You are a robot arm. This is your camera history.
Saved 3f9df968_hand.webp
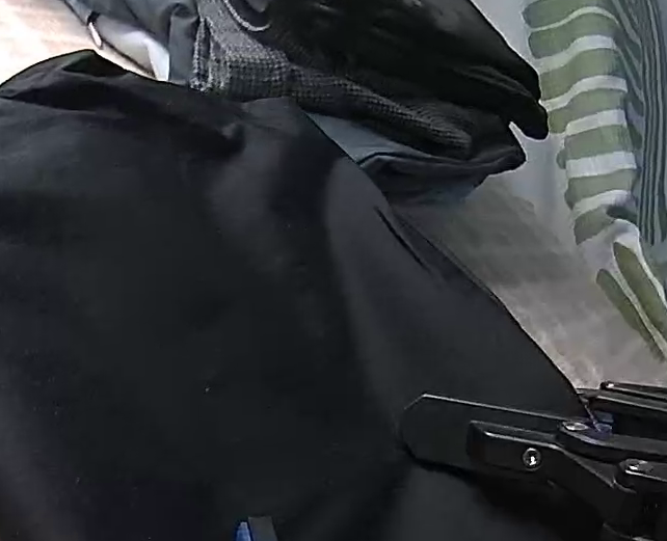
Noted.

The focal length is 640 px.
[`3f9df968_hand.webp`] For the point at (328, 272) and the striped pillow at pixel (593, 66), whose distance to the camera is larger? striped pillow at pixel (593, 66)
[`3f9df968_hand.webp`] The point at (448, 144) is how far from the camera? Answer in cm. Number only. 34.6
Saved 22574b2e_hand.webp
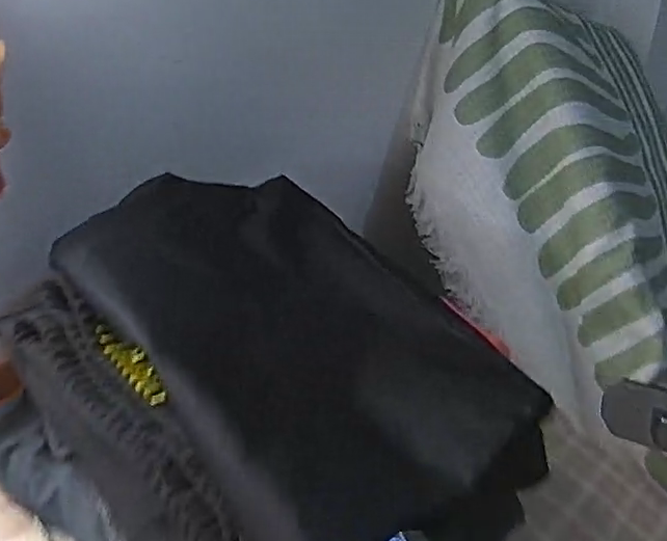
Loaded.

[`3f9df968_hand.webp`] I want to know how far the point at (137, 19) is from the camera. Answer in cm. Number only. 33.5
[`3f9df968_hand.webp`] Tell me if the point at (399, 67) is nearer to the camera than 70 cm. yep
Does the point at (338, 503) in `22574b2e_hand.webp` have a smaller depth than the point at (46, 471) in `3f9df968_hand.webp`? nope
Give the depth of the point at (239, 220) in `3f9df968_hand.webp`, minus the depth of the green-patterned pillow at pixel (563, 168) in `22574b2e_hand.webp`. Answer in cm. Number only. -42.7
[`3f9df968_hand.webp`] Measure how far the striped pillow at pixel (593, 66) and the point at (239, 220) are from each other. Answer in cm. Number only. 62.9
